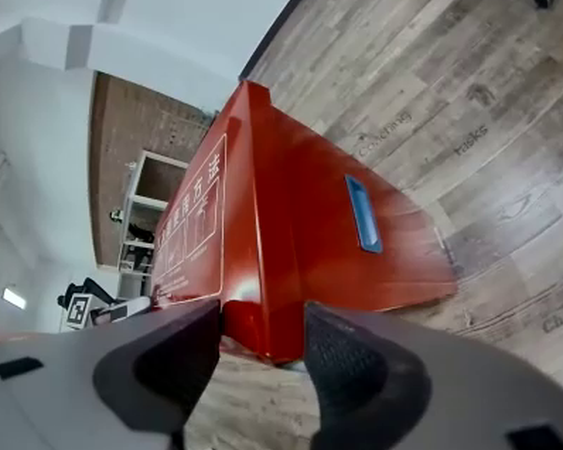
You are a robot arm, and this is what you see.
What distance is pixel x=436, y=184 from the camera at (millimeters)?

484 mm.

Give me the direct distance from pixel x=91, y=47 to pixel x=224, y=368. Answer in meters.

2.612 m.

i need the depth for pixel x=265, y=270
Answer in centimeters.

10.2 cm.

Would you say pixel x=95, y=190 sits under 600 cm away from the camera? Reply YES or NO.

YES.

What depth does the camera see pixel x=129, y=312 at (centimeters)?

28.7 cm.

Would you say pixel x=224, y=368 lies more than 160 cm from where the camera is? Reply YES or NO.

NO.

